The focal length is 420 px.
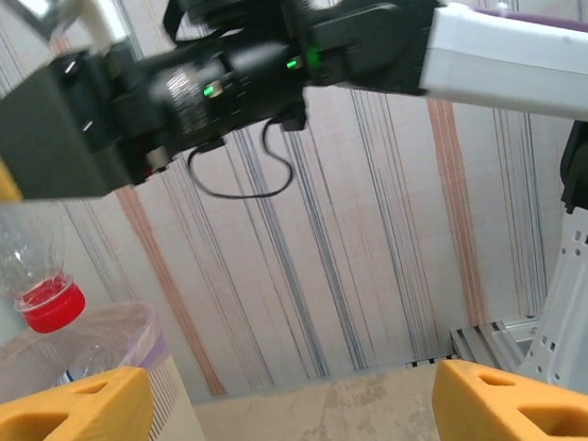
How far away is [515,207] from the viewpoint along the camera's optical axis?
661mm

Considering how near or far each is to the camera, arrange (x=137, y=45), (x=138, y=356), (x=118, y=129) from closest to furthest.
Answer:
(x=118, y=129)
(x=138, y=356)
(x=137, y=45)

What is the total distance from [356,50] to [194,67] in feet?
0.302

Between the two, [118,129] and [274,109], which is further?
[274,109]

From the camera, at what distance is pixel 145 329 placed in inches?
17.83

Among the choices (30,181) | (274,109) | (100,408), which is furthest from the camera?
(274,109)

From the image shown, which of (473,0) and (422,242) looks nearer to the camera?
(473,0)

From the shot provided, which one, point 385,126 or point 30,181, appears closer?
point 30,181

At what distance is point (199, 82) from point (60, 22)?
7.4 cm

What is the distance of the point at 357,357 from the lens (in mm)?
788

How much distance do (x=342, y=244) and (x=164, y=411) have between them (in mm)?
376

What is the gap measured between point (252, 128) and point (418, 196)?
284 millimetres

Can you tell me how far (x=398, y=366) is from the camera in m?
0.721

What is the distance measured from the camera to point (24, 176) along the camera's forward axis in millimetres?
174

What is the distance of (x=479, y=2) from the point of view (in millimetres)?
566

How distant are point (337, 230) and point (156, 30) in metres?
0.412

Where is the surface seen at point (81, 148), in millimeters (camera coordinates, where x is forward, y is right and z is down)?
(182, -94, -32)

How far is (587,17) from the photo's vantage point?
56.5cm

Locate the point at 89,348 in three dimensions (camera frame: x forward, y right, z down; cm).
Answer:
(57.4, -29.0, 18.2)

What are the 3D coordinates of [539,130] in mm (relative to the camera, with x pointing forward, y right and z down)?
(617, 362, -132)

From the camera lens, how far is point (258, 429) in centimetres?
67.1

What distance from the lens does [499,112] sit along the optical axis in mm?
613
